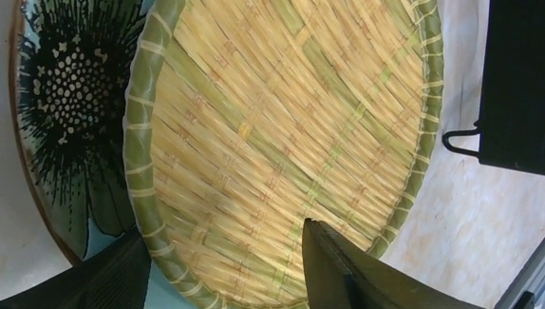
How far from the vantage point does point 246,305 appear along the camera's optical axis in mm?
168

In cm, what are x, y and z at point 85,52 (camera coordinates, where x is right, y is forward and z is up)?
(-5.7, 12.1, 3.1)

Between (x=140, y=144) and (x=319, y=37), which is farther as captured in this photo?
(x=319, y=37)

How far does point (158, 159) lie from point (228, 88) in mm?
38

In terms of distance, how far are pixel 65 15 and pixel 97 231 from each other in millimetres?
67

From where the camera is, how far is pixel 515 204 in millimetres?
472

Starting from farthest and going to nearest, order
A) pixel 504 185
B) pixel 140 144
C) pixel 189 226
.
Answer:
1. pixel 504 185
2. pixel 189 226
3. pixel 140 144

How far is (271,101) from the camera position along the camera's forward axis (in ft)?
0.55

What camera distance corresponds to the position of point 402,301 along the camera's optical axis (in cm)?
7.8

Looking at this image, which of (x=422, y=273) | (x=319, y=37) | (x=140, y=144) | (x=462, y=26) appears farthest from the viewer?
(x=422, y=273)

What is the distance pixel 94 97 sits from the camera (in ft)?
0.41

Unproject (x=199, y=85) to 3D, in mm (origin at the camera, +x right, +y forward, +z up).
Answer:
(-24, 136, 23)

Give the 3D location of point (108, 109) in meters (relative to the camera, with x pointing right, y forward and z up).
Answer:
(-0.054, 0.132, 0.015)

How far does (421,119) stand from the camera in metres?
0.23

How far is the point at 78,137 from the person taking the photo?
12.3 centimetres

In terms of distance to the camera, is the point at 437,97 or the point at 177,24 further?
the point at 437,97

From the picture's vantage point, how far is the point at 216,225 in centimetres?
15.5

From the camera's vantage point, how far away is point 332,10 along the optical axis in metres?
0.18

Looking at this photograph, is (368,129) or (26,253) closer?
(26,253)

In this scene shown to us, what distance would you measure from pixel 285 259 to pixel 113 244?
0.09 meters

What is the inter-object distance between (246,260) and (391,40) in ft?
0.41

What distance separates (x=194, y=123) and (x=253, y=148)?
0.112 ft

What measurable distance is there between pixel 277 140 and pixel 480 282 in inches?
15.18
